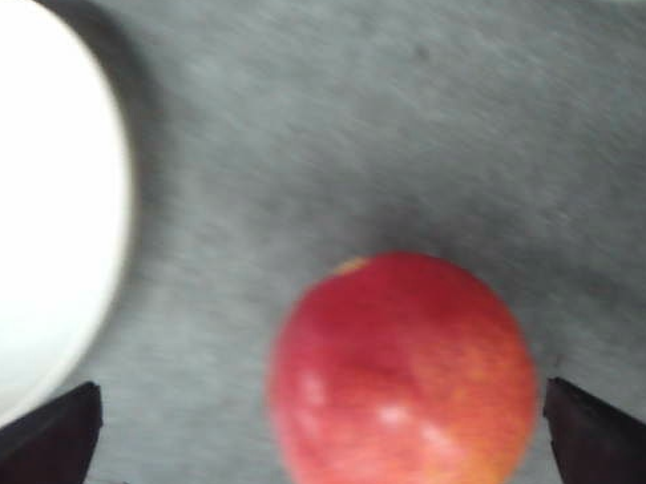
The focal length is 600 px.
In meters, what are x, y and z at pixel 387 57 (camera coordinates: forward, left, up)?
(0.227, -0.024, 0.069)

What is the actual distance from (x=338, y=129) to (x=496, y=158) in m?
0.060

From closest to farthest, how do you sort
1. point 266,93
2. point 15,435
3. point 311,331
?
point 15,435, point 311,331, point 266,93

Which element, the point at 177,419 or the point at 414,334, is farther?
the point at 177,419

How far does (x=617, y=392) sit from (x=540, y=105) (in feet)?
0.326

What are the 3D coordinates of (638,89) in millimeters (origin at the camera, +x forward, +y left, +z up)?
(199, -103, 50)

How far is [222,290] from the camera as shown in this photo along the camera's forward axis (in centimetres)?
24.4

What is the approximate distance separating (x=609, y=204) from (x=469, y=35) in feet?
0.251

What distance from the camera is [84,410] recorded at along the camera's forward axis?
11.0 centimetres

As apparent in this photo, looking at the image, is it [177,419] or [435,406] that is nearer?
[435,406]

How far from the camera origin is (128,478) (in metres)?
0.254

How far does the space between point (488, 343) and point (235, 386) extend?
0.391 feet

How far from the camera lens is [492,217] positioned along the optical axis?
8.32 inches

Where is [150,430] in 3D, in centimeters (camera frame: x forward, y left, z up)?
(25.1, 7.2, -7.9)

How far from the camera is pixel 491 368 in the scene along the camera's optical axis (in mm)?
153

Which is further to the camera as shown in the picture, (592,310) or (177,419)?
(177,419)

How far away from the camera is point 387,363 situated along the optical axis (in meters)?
0.152

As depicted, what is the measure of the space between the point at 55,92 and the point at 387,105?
0.477 feet

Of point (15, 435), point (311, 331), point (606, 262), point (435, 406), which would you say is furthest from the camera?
point (606, 262)

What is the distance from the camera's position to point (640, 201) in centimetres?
19.7

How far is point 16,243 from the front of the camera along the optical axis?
27.3cm

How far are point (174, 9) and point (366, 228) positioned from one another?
126 millimetres

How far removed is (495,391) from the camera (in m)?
0.152
